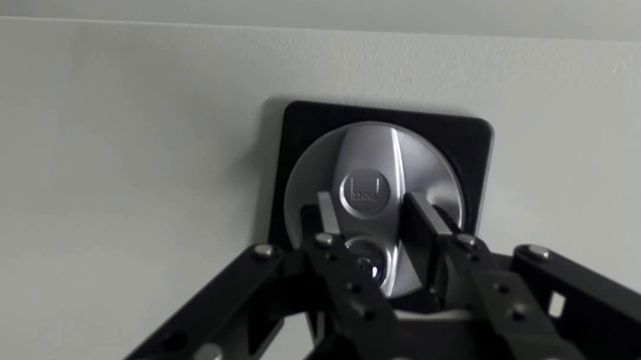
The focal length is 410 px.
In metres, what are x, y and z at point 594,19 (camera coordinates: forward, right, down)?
(0.307, 0.196, -0.116)

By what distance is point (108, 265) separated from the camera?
0.231m

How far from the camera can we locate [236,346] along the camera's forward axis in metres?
0.099

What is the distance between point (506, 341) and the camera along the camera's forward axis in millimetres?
83

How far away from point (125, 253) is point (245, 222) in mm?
74

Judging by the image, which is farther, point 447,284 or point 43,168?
point 43,168

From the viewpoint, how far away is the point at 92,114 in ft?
0.742

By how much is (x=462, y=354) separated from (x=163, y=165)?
18.6cm

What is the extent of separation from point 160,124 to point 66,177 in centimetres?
6.7

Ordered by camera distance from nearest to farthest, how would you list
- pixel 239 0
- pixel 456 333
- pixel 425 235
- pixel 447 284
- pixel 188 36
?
1. pixel 456 333
2. pixel 447 284
3. pixel 425 235
4. pixel 188 36
5. pixel 239 0

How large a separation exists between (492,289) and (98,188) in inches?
8.37

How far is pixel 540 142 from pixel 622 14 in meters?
0.172

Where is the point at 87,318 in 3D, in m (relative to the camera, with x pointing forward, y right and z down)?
(0.234, -0.138, 0.082)

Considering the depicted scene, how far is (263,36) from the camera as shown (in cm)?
21.3

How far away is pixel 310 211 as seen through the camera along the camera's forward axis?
0.156 m

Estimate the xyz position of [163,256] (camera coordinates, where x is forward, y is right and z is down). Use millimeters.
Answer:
(228, -90, 44)

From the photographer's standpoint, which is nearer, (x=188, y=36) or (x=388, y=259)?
(x=388, y=259)

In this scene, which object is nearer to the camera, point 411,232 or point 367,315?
point 367,315

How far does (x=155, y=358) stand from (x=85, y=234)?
0.183 metres

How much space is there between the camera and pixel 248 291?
103mm

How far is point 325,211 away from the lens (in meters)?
0.152

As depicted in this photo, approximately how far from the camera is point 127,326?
23.3 centimetres

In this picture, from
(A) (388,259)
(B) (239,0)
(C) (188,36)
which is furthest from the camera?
(B) (239,0)
